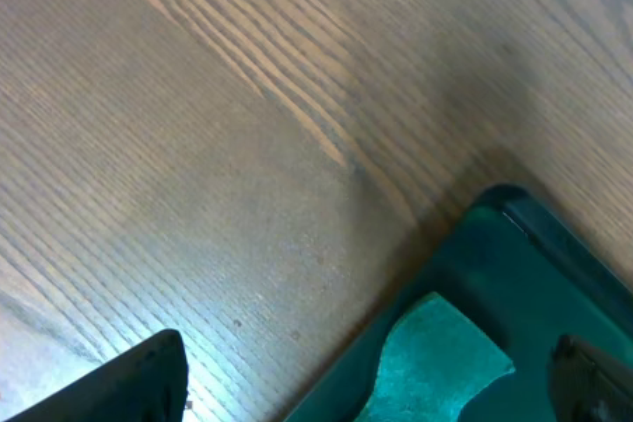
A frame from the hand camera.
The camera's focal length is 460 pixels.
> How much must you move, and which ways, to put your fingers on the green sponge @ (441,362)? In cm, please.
4.2 cm to the right, 13.1 cm down, 12.3 cm forward
